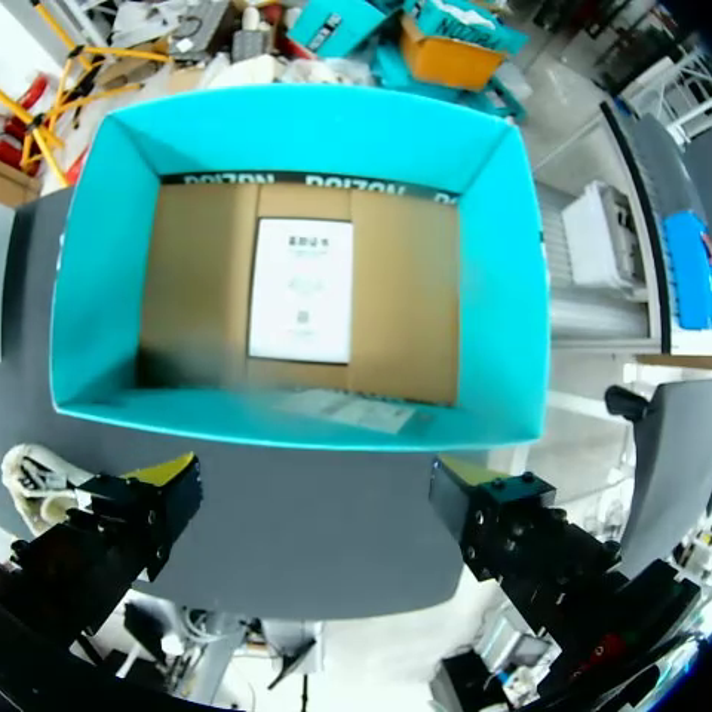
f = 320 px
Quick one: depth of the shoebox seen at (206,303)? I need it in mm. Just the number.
342
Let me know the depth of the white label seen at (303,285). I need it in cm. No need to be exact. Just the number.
34
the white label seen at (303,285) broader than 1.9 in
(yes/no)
yes
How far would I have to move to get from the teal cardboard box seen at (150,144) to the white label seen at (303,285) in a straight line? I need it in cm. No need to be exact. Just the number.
25
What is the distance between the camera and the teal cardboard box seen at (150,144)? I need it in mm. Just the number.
255
